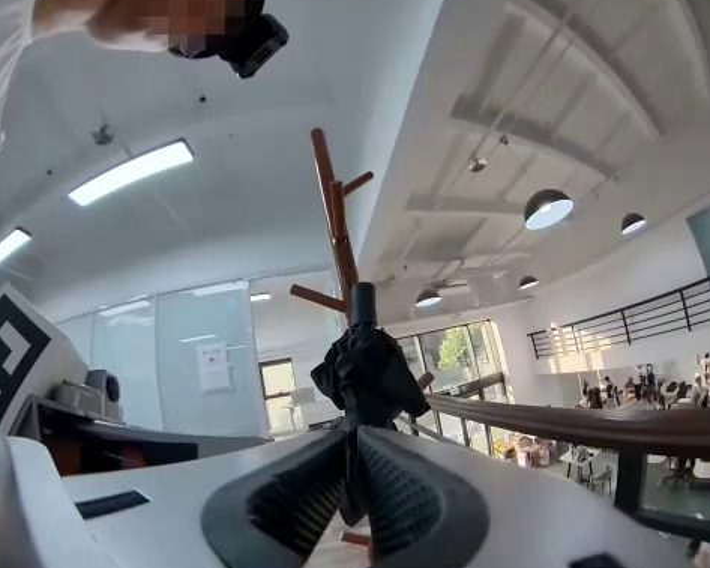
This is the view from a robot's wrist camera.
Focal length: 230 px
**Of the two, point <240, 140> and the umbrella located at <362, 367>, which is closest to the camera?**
The umbrella located at <362, 367> is closer to the camera.

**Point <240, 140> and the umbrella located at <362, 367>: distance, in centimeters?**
Looks like 272.8 cm.

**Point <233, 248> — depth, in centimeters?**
About 254.7 cm from the camera.

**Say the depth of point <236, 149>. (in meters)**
Looks like 2.145 m.

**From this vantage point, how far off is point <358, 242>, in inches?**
About 81.9 in from the camera.

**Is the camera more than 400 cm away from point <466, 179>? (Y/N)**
N

